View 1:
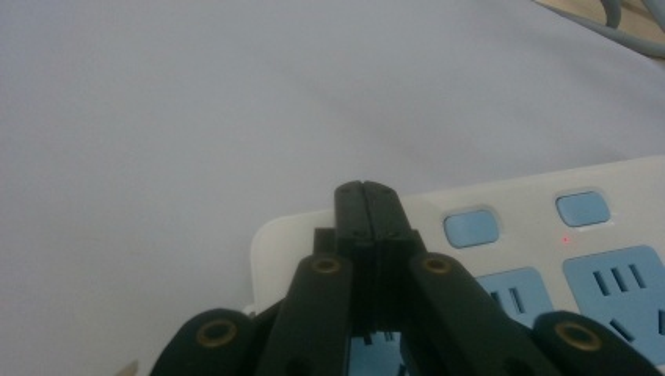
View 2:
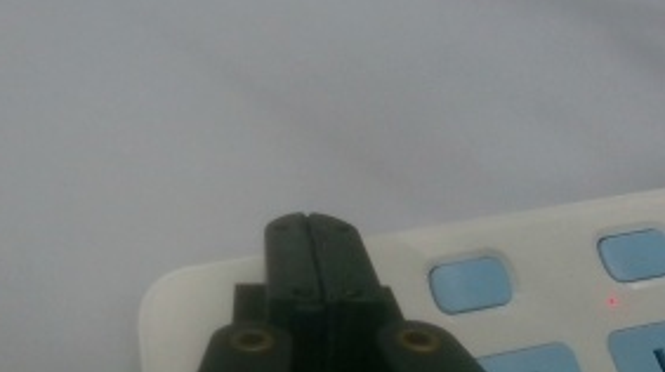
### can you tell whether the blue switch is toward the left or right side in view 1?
right

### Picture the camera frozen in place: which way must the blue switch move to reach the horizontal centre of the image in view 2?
left

